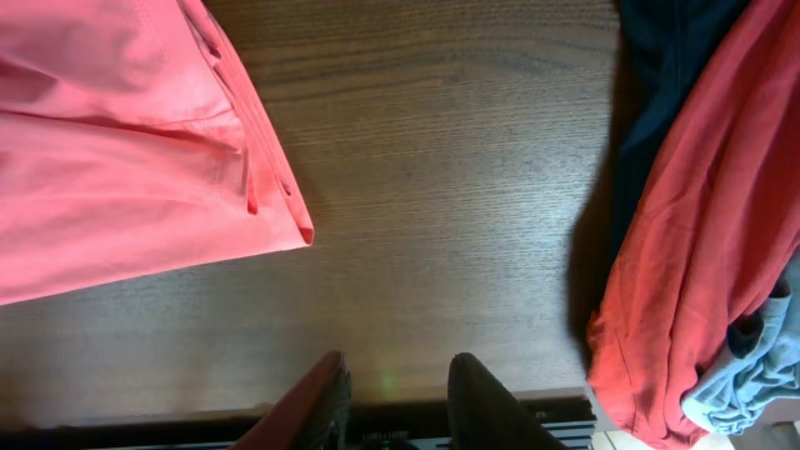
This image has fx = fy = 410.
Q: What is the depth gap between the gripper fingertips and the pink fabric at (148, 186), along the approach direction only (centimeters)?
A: I'd say 16.6 centimeters.
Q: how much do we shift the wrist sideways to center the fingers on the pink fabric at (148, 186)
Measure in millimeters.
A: Roughly 157 millimeters left.
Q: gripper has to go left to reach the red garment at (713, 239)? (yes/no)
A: No
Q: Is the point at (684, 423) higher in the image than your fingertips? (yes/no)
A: No.
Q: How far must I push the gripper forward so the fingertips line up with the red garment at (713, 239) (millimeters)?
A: 130 millimeters in the pointing direction.
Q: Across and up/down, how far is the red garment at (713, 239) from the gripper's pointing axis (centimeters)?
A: Shift 17.6 centimeters right and 3.0 centimeters down.
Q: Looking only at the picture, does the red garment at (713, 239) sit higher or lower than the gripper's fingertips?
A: The red garment at (713, 239) is higher in the picture.
